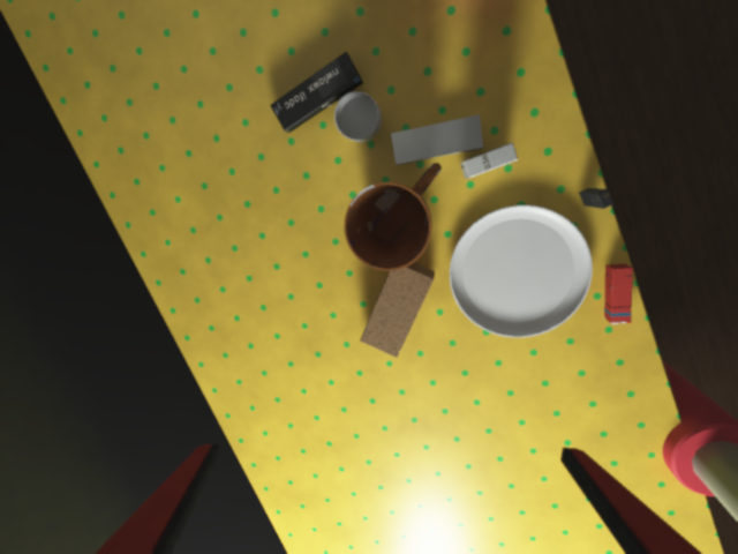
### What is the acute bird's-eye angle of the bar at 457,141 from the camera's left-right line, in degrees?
10

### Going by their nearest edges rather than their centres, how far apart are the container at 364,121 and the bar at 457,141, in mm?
15

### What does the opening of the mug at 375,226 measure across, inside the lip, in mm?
73

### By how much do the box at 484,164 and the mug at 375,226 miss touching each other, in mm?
20

